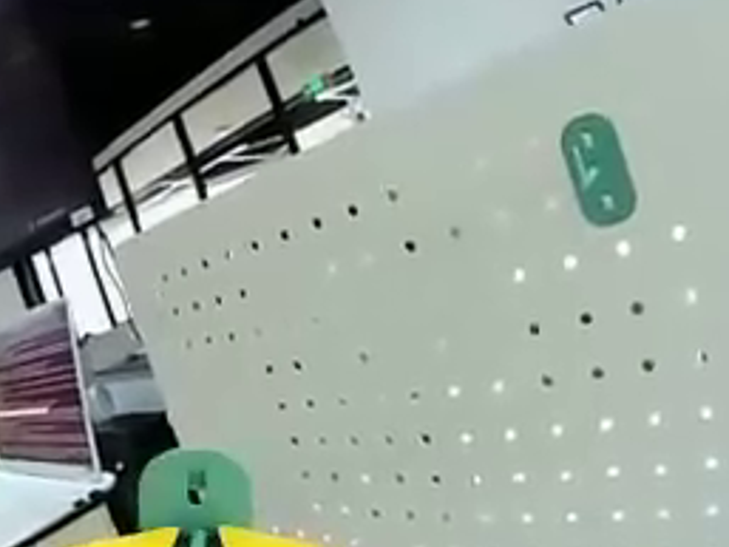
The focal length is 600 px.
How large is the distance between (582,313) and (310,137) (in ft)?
12.360

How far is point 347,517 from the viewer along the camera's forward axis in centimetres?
37.3

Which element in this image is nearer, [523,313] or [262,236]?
[523,313]

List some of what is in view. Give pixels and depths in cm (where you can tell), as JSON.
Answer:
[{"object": "plate", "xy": [721, 403]}, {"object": "green hook assembly", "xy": [191, 497], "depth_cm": 12.3}]

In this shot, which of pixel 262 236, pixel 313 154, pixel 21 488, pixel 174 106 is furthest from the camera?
pixel 174 106

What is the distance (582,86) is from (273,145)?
3983 mm

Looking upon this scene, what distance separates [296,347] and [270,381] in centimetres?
3.8

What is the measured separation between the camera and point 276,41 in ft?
12.340

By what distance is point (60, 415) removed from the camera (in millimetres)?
705

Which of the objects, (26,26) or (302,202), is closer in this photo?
(302,202)

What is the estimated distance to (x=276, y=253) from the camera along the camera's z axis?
35.0cm

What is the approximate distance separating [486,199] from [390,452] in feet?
0.515

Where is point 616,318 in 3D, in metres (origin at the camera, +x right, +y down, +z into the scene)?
(0.112, 0.020, 0.247)

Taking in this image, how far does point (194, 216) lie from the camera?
1.258 ft

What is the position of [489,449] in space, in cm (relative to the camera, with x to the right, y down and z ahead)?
(6.8, 8.9, 30.0)

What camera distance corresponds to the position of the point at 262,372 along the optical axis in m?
0.385

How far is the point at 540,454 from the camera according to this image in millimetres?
283

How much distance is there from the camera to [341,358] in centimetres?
34.3
